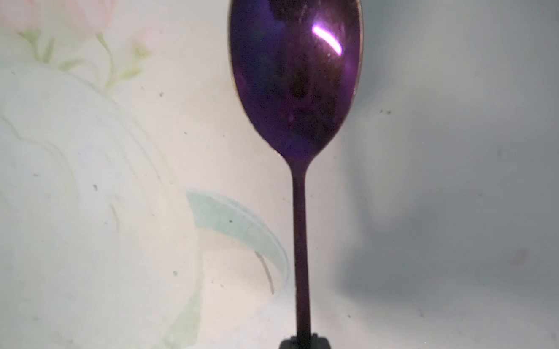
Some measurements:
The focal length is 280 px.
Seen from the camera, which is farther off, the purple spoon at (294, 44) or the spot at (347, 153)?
The spot at (347, 153) is further.

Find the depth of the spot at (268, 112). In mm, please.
Approximately 90 mm.

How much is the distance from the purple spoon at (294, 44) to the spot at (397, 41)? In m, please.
It comes to 0.063 m.

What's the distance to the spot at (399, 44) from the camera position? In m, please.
I'd estimate 0.124 m.

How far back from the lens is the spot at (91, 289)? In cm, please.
Maybe 13.0 cm.

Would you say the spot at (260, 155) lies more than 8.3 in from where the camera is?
No

